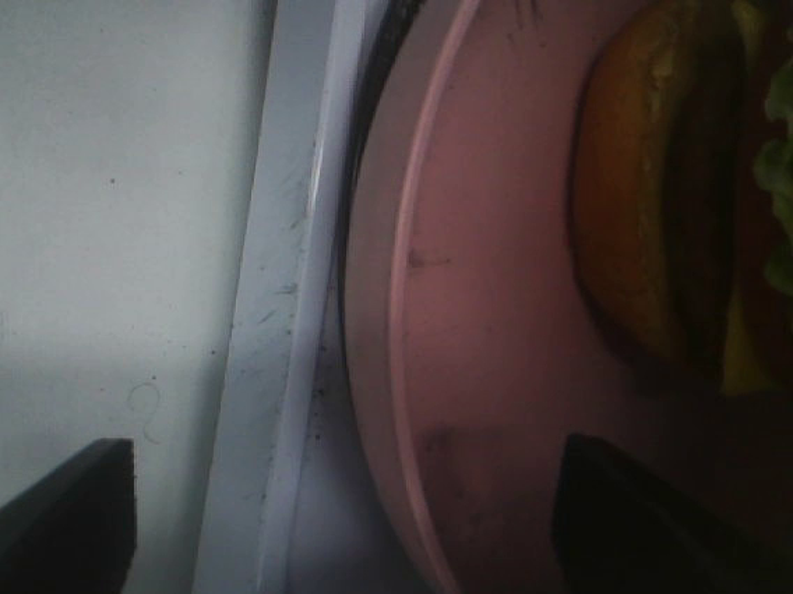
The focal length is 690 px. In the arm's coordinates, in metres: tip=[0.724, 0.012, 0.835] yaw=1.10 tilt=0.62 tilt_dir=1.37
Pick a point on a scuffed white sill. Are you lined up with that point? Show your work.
Scuffed white sill: at (278, 350)
Going straight down, the gripper lands at: (162, 368)
Error right in the image ≈ 0.013 m
Error up in the image ≈ 0.011 m
Image right, in the arm's axes = (cos(yaw), sin(yaw)) = (cos(1.10), sin(1.10)) = (0.454, 0.891)
Image up, in the arm's axes = (-sin(yaw), cos(yaw)) = (-0.891, 0.454)
Move = error right · image right + error up · image up = 0.013 · (0.454, 0.891) + 0.011 · (-0.891, 0.454) = (-0.004, 0.017) m
Target = tip + move = (0.724, 0.012) + (-0.004, 0.017) = (0.720, 0.029) m
Distance to move = √((-0.004)² + 0.017²) = 0.017 m
Lined up (within 0.02 m)? 0.017 < 0.02, so yes
